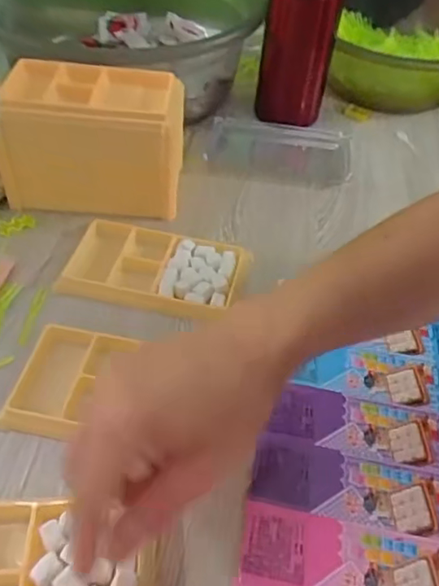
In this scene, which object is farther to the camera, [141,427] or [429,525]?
[429,525]

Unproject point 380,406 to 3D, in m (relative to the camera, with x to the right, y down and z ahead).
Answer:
(0.104, 0.073, 0.348)

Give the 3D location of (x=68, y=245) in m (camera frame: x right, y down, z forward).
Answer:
(-0.124, -0.039, 0.439)

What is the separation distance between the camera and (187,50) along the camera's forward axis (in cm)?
46.3

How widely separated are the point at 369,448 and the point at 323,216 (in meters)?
0.223

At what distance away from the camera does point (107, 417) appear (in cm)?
24.1

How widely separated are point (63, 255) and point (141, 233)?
0.217 feet

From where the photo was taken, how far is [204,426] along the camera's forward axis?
242 mm

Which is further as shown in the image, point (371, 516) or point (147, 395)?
point (371, 516)

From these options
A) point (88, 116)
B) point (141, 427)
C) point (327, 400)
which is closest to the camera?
point (141, 427)

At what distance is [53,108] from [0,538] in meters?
0.287

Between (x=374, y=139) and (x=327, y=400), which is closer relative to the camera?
(x=327, y=400)

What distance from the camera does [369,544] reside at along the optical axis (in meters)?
0.293

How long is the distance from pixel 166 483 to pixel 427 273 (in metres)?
0.182

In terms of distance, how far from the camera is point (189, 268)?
1.354ft

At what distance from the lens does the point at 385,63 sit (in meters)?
0.539

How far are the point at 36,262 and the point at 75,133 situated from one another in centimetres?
10.6

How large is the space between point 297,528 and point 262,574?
3.1 centimetres

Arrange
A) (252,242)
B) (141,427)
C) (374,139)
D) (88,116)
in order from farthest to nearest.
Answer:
(374,139) > (252,242) > (88,116) > (141,427)

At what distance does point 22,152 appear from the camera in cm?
42.2

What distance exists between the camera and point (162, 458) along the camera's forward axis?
23.8 centimetres

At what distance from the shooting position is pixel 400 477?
318 mm

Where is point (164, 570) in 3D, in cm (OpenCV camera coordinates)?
(-2.8, 14.1, 27.6)
